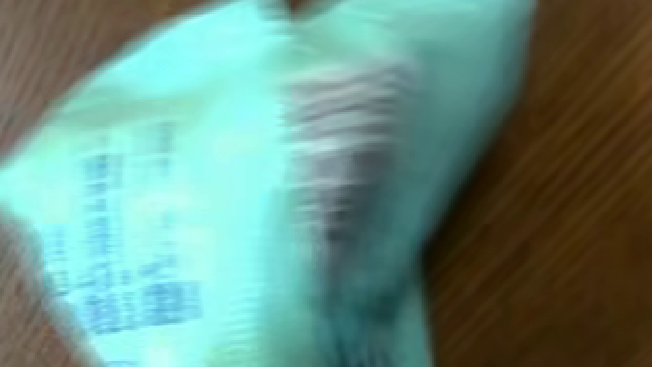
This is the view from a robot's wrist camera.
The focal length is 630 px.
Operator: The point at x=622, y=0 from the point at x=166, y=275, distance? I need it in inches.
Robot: 3.1 inches
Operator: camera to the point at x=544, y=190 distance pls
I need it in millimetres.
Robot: 108 millimetres
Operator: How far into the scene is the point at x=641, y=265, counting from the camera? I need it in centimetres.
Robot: 11.1 centimetres
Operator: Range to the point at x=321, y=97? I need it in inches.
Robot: 3.3 inches
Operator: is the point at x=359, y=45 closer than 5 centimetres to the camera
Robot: No
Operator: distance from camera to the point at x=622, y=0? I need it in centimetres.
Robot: 9.9 centimetres
